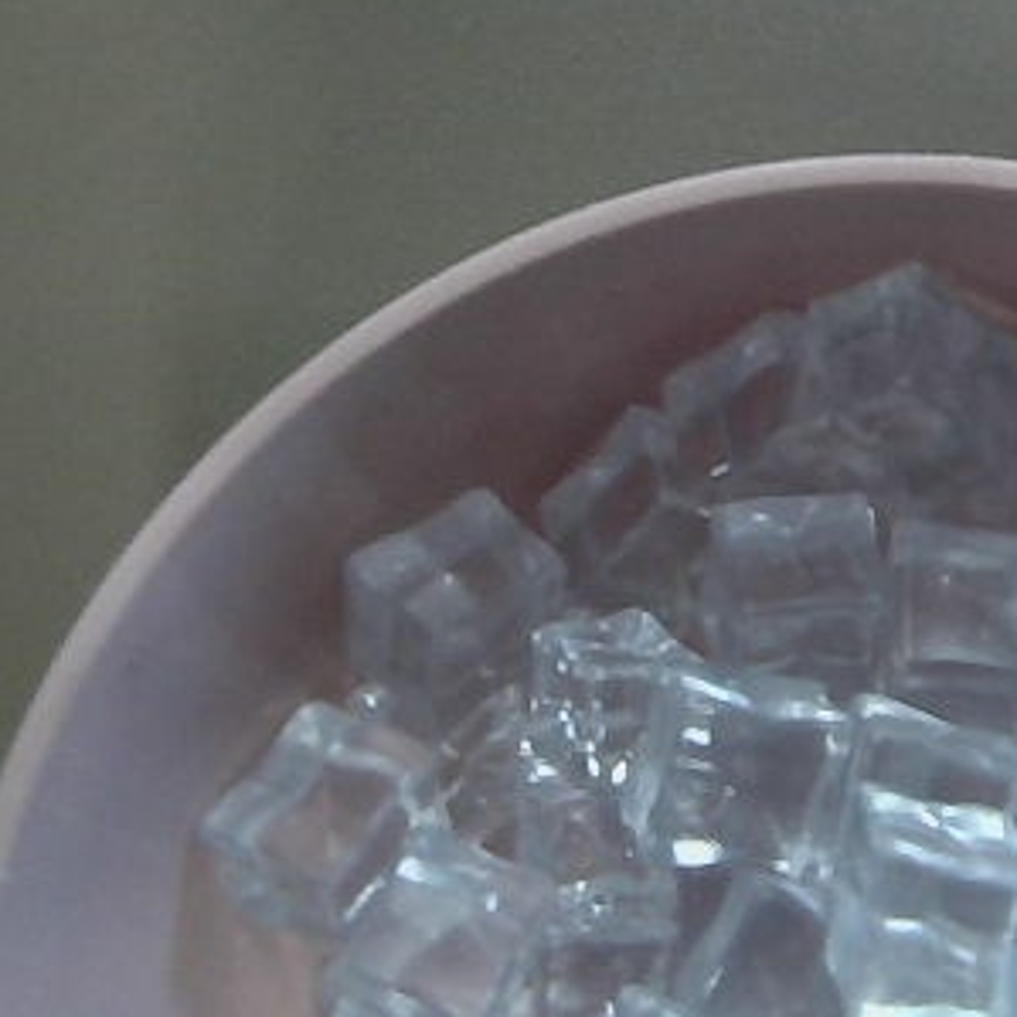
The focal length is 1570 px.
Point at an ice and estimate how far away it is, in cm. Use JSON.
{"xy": [307, 831], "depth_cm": 20.8}
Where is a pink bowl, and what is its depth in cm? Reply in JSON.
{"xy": [110, 1001], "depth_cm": 18.8}
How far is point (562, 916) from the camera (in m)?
0.20
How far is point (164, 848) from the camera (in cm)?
19.6
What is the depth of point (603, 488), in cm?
22.4
